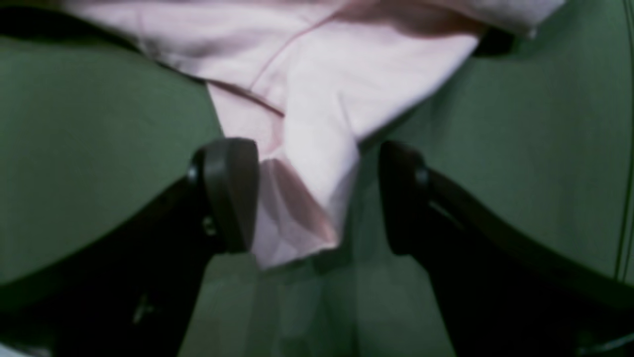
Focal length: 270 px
Taking depth into account, what's the distance between the point at <219, 194> and the point at <434, 120>?
=> Estimated: 114 millimeters.
What's the 3D distance the point at <4, 110> to the point at <113, 17>?
=> Straight line: 76 millimeters.
Please give distance of the point at <564, 244> from the point at <449, 218>.
=> The distance is about 127 millimeters.
does the point at <219, 194> exceed 35 millimeters in distance from the camera
(yes/no)
=> yes
Which is nearest the camera out of the point at <449, 218> and the point at <564, 244>?
=> The nearer one is the point at <449, 218>.
Find the distance between the point at <113, 17> and the camera.
=> It's 129 millimeters away.
Estimate how far from the lens the point at <83, 55> is.
=> Estimated at 136 millimeters.
